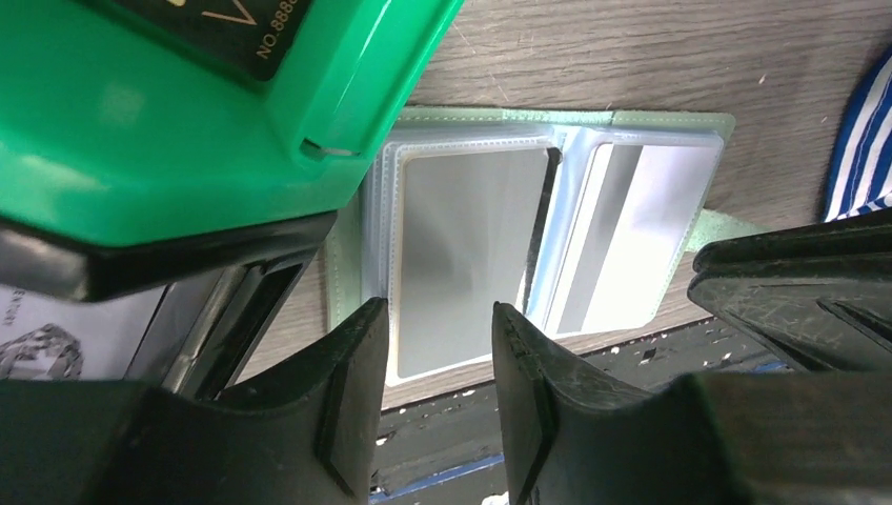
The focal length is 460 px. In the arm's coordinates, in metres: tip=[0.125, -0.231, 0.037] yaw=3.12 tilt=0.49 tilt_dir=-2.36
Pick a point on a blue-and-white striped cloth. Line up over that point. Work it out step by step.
Blue-and-white striped cloth: pixel (859, 183)
Spot straight below the gripper: (432, 299)
Offset right in the image ≈ 0.216 m
Offset up in the image ≈ 0.013 m
Image right, in the arm's axes = (cos(yaw), sin(yaw)) = (cos(3.12), sin(3.12)) = (-1.000, 0.022)
Image up, in the arm's axes = (-sin(yaw), cos(yaw)) = (-0.022, -1.000)
Move = offset right × image right + offset up × image up = 0.216 × (-1.000, 0.022) + 0.013 × (-0.022, -1.000) = (-0.216, -0.008) m
New position = tip + move = (0.125, -0.231) + (-0.216, -0.008) = (-0.091, -0.239) m
Distance to move = √((-0.216)² + (-0.008)²) = 0.216 m
Lined up to begin with (within 0.02 m)? 0.216 ≥ 0.02, so no
